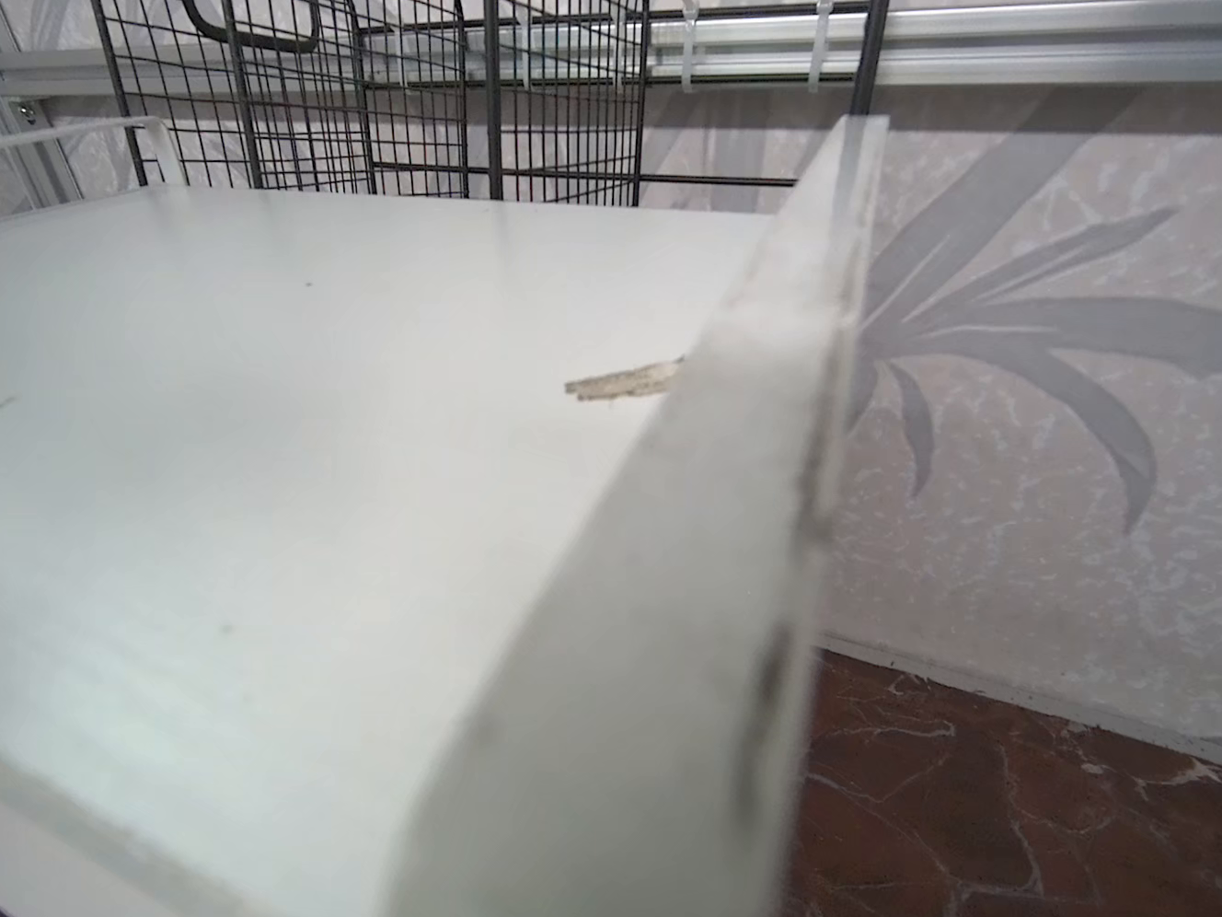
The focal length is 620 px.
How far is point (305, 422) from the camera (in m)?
0.087
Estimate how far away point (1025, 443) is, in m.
0.408
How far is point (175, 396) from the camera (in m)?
0.096
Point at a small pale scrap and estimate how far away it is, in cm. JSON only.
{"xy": [636, 382], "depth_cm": 9.3}
